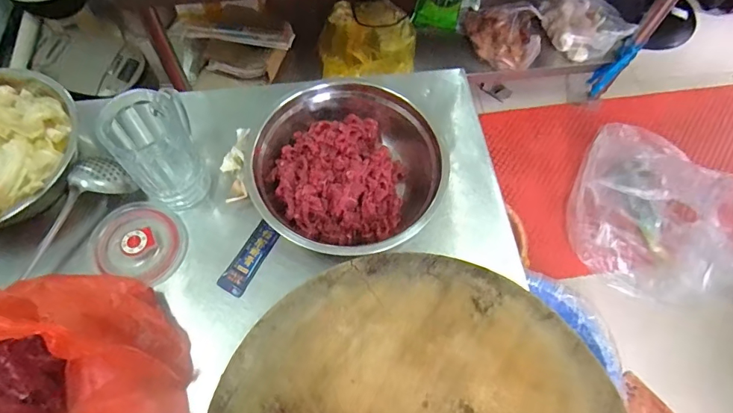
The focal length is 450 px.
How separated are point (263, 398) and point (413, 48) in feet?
3.989

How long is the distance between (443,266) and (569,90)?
4.605 ft

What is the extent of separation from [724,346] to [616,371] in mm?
638

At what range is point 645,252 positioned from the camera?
1.334 metres

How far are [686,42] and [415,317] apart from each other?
199.0 cm

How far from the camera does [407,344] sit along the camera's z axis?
0.438 metres

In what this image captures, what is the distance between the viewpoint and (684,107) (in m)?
1.632

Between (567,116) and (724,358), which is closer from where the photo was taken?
(724,358)

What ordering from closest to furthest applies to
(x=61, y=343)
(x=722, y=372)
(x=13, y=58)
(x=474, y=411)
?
1. (x=61, y=343)
2. (x=474, y=411)
3. (x=722, y=372)
4. (x=13, y=58)

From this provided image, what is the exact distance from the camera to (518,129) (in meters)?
1.552

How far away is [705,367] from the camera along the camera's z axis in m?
1.262

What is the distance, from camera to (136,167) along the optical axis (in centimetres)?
48.0

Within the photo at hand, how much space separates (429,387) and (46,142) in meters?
0.490

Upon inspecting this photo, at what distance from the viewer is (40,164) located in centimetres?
47.7

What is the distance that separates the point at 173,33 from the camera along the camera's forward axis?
1.448 m

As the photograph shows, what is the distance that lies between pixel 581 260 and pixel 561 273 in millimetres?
67

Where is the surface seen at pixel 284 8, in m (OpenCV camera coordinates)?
(-0.264, -0.639, 1.425)

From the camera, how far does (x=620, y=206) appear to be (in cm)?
140.5

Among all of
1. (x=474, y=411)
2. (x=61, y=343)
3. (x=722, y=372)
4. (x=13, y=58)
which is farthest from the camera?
(x=13, y=58)

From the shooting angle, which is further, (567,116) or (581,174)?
(567,116)

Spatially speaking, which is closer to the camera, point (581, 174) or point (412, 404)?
point (412, 404)

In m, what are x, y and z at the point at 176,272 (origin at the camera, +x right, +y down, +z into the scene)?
(-0.217, 0.075, 0.503)

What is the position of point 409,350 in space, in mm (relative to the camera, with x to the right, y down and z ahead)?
(41, 139, 436)
